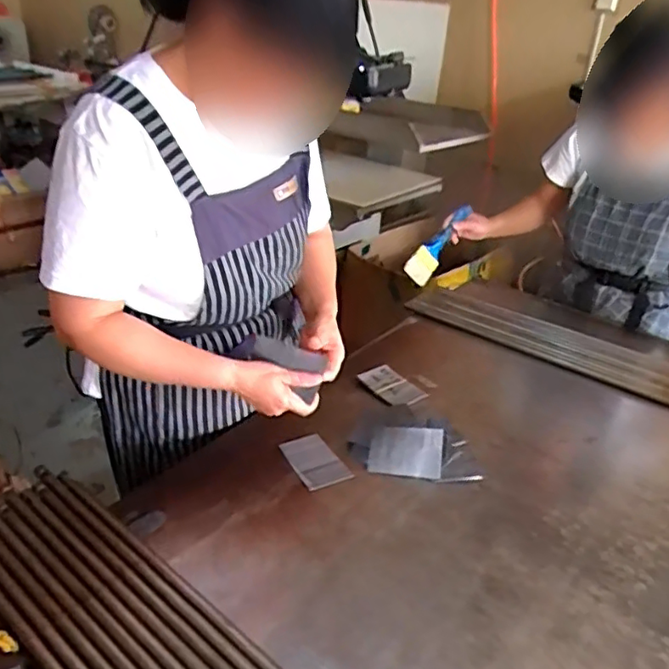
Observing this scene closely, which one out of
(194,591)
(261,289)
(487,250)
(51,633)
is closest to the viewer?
(51,633)

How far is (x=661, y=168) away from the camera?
1227mm

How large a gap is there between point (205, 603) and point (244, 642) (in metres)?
0.07

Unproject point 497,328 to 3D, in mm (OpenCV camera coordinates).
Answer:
(362, -14, 1324)

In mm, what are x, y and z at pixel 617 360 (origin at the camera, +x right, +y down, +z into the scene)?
(594, 54, 1255)

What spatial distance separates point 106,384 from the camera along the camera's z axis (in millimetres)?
895

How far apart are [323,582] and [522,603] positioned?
0.24 meters

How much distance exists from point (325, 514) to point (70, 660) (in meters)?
0.34

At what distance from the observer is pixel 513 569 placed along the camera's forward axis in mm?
775

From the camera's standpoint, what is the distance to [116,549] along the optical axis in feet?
2.37

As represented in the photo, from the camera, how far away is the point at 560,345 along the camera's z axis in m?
1.30

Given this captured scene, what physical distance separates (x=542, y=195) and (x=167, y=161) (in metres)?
1.02

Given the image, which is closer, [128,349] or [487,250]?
[128,349]

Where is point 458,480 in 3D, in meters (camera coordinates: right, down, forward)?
(0.187, 0.219, 0.900)

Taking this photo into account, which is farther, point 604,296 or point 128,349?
point 604,296

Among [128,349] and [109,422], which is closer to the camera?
[128,349]

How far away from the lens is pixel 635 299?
4.515 feet

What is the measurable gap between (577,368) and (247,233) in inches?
32.14

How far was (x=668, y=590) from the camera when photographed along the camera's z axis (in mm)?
747

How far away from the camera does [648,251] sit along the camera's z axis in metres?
1.27

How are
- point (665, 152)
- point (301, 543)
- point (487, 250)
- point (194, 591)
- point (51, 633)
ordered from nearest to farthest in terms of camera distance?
point (51, 633) → point (194, 591) → point (301, 543) → point (665, 152) → point (487, 250)

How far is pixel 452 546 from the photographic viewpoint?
0.79 meters

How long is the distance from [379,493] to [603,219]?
2.756 ft
